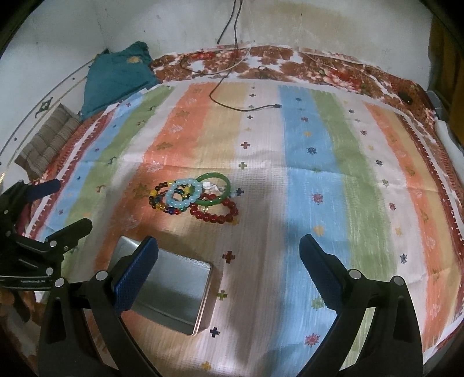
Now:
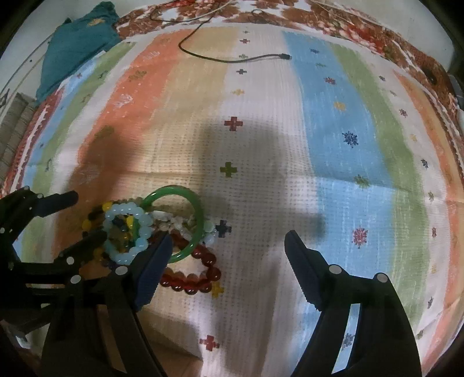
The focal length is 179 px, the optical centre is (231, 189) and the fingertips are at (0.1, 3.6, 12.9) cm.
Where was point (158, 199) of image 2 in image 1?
[204, 179]
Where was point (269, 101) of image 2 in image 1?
[264, 134]
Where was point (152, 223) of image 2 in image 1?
[201, 189]
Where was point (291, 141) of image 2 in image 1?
[275, 153]
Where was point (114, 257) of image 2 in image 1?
[175, 204]
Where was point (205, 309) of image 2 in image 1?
[228, 233]
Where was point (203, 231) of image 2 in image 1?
[229, 192]
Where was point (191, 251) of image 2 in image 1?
[222, 201]
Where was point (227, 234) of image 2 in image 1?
[242, 194]
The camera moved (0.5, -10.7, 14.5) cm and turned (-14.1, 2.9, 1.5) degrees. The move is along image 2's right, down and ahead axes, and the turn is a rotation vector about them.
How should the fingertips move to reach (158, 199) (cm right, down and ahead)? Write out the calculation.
In image 1: (204, 179)
Lens distortion: small
Without the rotation = (204, 179) rotated by (14.1, -2.9, -1.5) degrees = (192, 134)
Shift in y = 134 - 199 = -65 px
Pixels from centre = 134 - 189 = -55 px
Depth = (focal length * move down - pixels from centre * move ahead) / shift = (179 * (-10.7) - (-55) * 14.5) / (-65) = (-1915.3 - (-797.5)) / (-65) = -1117.8 / (-65) = 17.2 cm
Right of the camera ≈ -7.4 cm
Down from the camera ≈ 0.9 cm
Offset = (right, down, depth) - fingertips = (-7.4, 0.9, 17.2) - (0.1, 3.6, 12.9) = (-7.5, -2.7, 4.3) cm
Would the fingertips close on that exact spot? no
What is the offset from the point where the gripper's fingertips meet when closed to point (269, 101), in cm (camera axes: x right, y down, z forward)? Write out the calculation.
In image 1: (264, 134)
Lens distortion: too large to triangulate
Estimated depth ≈ 19.8 cm
Right of the camera ≈ 4.7 cm
Down from the camera ≈ -10.9 cm
Offset = (right, down, depth) - fingertips = (4.7, -10.9, 19.8) - (0.1, 3.6, 12.9) = (4.6, -14.5, 6.9) cm
Would the fingertips close on that exact spot? no
